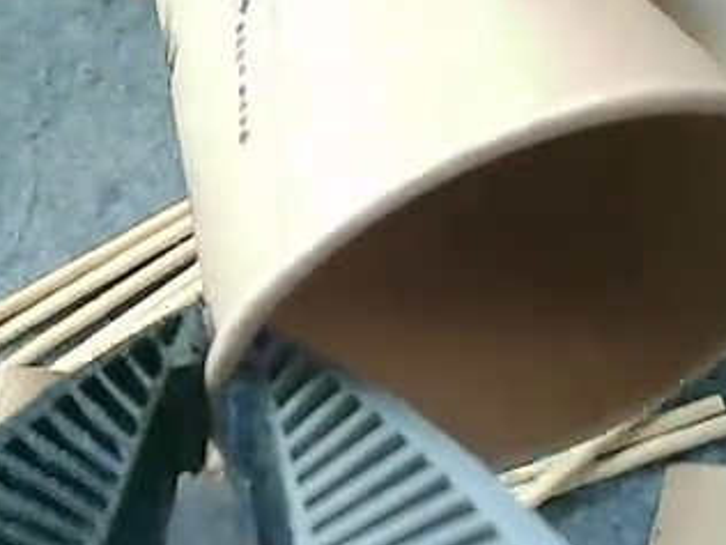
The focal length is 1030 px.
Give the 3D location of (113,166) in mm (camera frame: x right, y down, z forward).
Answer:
(-87, -37, 354)

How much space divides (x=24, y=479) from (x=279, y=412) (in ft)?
0.084

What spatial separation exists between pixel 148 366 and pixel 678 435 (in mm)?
214

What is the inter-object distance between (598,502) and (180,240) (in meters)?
0.148

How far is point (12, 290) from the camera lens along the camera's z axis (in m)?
0.350

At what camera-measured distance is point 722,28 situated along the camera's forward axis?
263mm

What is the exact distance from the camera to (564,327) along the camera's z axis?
0.164 metres

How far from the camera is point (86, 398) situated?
10.9cm

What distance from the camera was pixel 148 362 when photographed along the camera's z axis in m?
0.122

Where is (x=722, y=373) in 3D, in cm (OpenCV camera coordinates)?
(9.8, 2.7, 30.5)

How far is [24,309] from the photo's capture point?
1.134ft

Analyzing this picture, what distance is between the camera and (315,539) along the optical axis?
0.298ft

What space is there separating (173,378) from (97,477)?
0.021 meters

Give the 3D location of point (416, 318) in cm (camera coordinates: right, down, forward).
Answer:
(0.8, 0.7, 16.9)

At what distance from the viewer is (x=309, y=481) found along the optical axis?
0.097 m

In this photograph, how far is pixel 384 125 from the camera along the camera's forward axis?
0.105m
